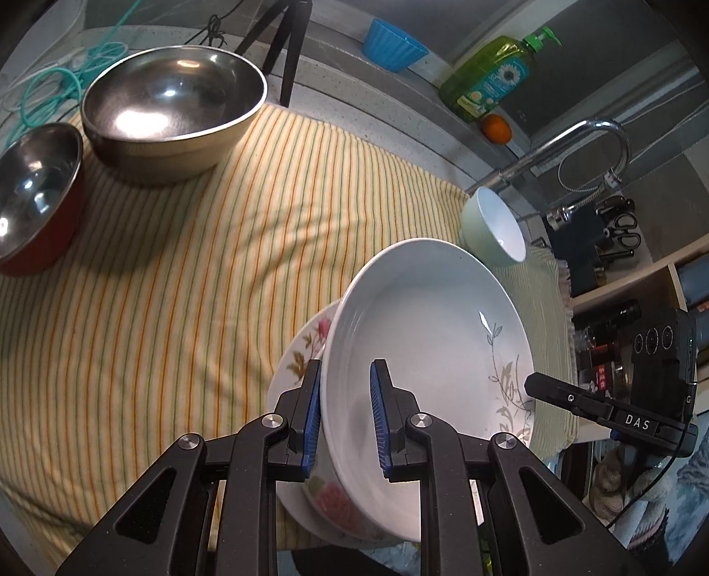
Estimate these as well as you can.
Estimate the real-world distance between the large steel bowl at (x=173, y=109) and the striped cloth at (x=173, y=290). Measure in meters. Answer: 0.155
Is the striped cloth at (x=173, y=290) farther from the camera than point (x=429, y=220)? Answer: No
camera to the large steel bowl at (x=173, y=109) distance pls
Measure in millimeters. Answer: 158
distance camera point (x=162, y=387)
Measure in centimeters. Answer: 13.1
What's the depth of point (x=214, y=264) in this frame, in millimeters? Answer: 174
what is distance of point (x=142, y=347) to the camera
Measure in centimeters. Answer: 13.1
